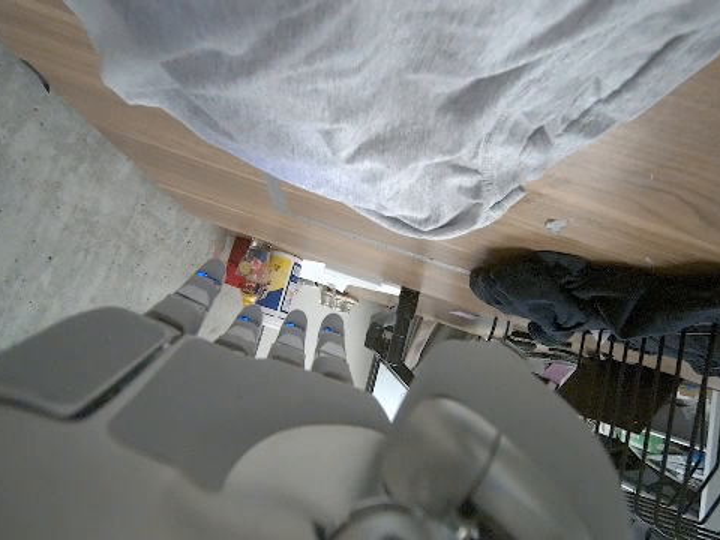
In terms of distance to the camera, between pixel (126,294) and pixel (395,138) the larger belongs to pixel (126,294).
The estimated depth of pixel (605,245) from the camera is 30.2 cm.
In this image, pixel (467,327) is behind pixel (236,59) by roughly 125.0 cm.
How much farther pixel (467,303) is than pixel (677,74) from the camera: 59.1 cm.
